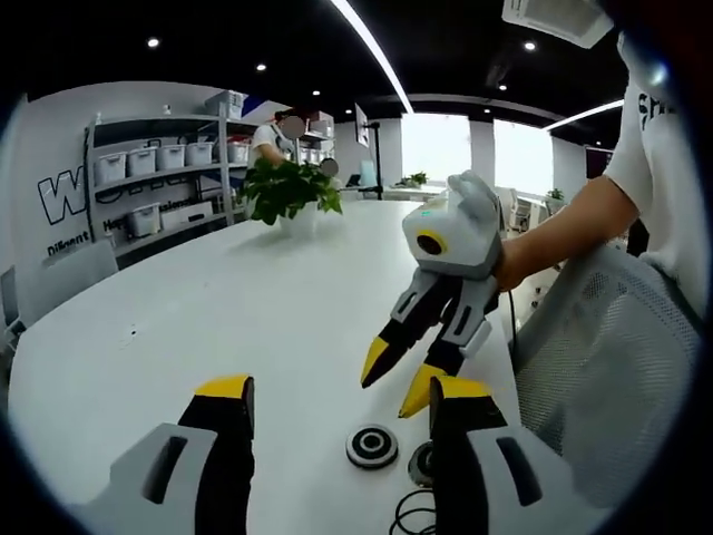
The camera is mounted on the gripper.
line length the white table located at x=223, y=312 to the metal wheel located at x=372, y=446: 337 millimetres
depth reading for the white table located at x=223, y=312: 373 millimetres
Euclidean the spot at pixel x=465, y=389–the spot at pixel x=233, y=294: 454 millimetres
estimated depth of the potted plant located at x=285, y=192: 731 millimetres
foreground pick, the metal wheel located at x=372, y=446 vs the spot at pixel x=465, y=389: the spot at pixel x=465, y=389
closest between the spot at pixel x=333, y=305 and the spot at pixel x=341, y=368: the spot at pixel x=341, y=368
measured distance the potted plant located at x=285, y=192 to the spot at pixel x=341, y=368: 635 millimetres
